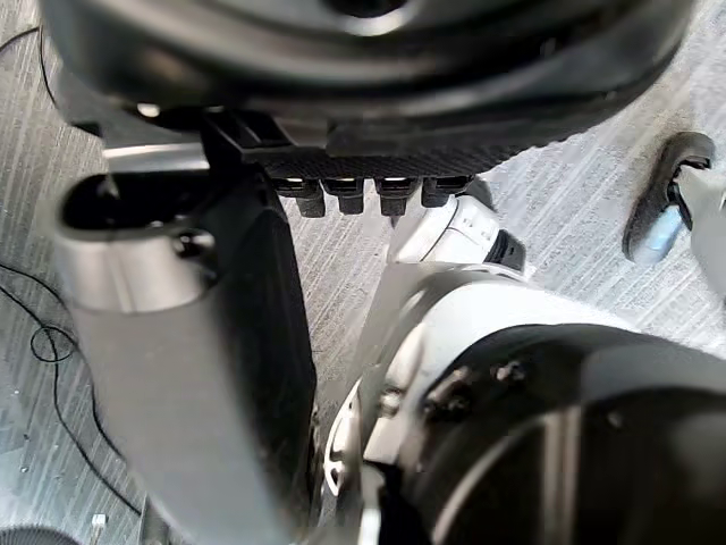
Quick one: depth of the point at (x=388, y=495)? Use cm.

9.2

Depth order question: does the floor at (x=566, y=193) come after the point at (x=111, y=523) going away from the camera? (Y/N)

N

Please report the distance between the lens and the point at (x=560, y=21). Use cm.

4.0

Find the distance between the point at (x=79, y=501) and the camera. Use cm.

94.1

